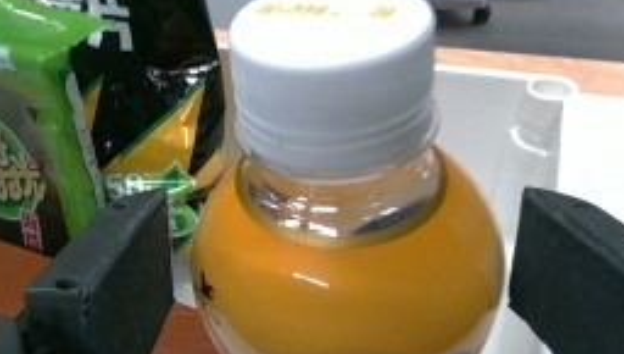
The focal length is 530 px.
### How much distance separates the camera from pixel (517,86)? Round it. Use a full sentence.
As far as I can tell, pixel (517,86) is 9 in from the camera.

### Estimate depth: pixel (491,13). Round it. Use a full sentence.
The camera is separated from pixel (491,13) by 72 in.

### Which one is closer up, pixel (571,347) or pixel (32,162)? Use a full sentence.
Pixel (571,347) and pixel (32,162) differ in depth, and the closer of them is pixel (571,347).

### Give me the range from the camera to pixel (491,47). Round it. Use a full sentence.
From where the picture was taken, pixel (491,47) is about 65 in away.

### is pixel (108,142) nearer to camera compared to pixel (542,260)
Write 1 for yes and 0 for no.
0

